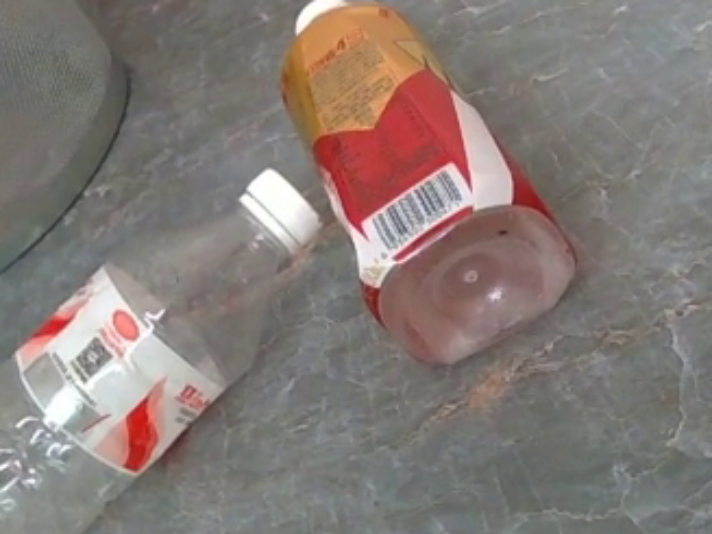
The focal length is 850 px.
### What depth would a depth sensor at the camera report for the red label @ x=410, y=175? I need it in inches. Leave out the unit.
10.4

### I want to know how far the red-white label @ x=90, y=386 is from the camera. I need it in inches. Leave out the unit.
11.7

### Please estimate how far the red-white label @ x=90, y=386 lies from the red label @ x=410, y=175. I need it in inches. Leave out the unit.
5.3

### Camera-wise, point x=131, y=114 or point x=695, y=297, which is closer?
point x=695, y=297

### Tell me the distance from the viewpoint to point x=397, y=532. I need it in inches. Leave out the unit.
10.8

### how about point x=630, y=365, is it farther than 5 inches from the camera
yes

